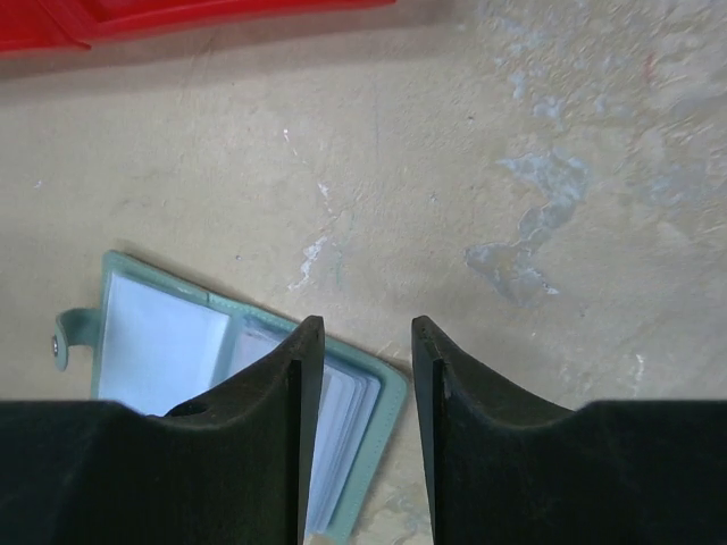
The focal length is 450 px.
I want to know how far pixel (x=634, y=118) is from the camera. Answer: approximately 0.150 m
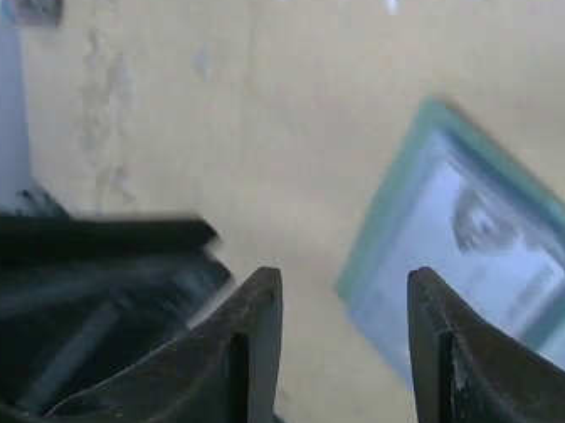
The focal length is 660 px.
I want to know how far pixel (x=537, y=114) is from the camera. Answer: approximately 0.202 m
